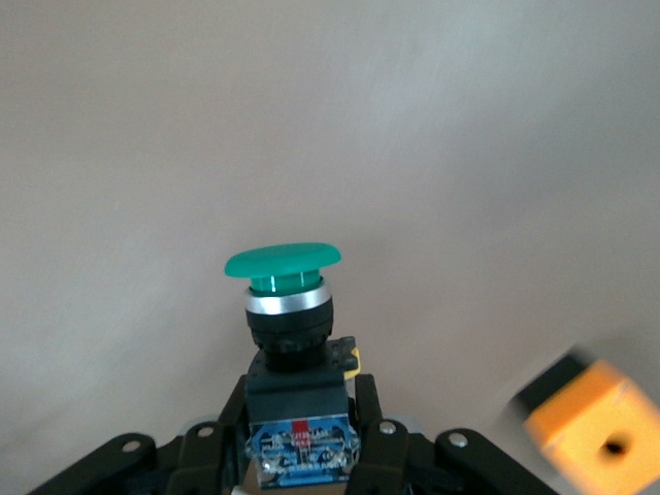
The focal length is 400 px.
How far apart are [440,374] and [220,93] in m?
0.31

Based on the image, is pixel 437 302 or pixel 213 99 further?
pixel 437 302

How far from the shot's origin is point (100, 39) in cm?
31.9

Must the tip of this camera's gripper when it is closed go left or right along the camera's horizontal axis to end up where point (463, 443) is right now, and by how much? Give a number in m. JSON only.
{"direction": "right", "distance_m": 0.045}

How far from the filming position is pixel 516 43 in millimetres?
307

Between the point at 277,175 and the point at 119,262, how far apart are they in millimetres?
163

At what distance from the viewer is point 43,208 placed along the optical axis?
346 mm

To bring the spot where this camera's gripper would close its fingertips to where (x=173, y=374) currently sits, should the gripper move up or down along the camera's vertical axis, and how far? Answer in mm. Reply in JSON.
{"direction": "down", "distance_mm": 58}

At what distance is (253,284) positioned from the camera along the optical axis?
14.9cm

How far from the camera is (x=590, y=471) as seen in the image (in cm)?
30.2

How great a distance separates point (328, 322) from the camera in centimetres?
15.0

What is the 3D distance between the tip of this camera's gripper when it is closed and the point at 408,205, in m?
0.21

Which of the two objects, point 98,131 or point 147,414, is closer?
point 98,131

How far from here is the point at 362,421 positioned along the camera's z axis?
0.404 feet

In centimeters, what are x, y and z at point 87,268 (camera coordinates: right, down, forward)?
(-22.0, 1.7, 35.5)

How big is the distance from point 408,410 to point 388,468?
11.74 inches

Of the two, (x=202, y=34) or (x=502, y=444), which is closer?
(x=202, y=34)

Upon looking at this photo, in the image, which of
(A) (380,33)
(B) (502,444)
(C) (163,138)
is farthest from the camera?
(B) (502,444)

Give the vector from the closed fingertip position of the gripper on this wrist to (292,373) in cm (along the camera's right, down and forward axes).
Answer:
(-0.3, -1.7, -2.6)

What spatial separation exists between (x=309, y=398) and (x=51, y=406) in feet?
1.23

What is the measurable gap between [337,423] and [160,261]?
272 mm

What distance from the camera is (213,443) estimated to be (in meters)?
0.11

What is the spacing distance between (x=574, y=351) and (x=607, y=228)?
4.38 inches

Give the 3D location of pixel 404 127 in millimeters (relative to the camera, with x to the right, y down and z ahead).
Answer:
(58, -99, 323)

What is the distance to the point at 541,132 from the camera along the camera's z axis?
31.9 centimetres

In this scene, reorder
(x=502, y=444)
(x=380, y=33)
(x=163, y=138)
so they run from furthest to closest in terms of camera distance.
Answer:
(x=502, y=444) → (x=163, y=138) → (x=380, y=33)

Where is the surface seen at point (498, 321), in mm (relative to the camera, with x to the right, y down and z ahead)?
(146, 63, 350)
